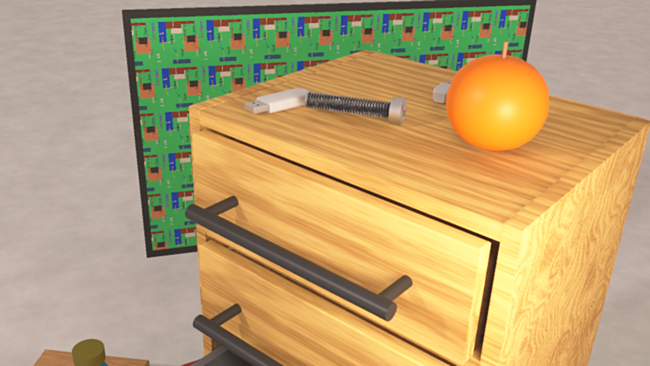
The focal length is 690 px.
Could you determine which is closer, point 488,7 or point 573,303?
point 573,303

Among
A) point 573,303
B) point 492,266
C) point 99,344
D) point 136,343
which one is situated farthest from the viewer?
point 136,343

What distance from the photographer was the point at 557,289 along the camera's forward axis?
435 mm

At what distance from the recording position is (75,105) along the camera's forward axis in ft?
5.874

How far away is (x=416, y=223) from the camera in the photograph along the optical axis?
0.377m

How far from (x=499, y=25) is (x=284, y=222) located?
60.0 centimetres

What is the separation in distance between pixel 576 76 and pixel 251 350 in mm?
1938

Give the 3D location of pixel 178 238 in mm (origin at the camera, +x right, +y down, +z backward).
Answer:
(-200, 76, -937)

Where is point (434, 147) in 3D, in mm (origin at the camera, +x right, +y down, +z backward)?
(70, -23, -439)

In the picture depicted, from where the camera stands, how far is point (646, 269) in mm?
1174

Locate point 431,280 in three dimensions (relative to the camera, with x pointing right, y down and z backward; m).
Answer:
(0.059, 0.054, -0.382)

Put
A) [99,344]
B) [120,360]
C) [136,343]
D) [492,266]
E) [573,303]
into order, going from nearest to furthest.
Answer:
[492,266] < [573,303] < [99,344] < [120,360] < [136,343]

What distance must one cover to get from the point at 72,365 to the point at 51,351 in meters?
0.043

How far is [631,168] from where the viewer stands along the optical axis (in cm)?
49.0

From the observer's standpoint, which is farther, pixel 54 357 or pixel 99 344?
pixel 54 357

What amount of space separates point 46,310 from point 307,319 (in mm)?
697

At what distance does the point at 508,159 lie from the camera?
16.78 inches

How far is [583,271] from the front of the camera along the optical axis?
18.71 inches

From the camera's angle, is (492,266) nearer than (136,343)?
Yes

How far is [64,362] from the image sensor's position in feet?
2.882

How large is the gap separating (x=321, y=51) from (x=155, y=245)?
344 millimetres

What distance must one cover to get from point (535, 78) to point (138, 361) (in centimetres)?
66.7

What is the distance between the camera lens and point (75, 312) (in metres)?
1.021
